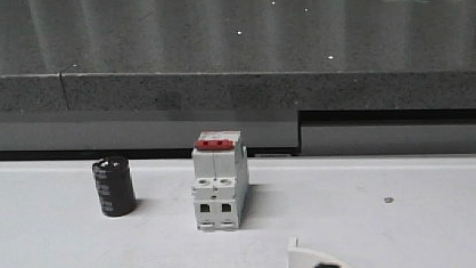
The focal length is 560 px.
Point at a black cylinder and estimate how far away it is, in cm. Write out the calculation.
Position in the image: (113, 179)
Edges: (108, 158), (121, 215)
Span in the image = √((121 − 108)² + (215 − 158)²) = 58 px
True span ≈ 5.1 cm
Distance = focal length × true span / span in the image = 560 × 5.1 / 58 = 49.2 cm
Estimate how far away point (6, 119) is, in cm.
58.4
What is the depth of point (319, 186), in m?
0.53
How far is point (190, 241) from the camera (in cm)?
46.1
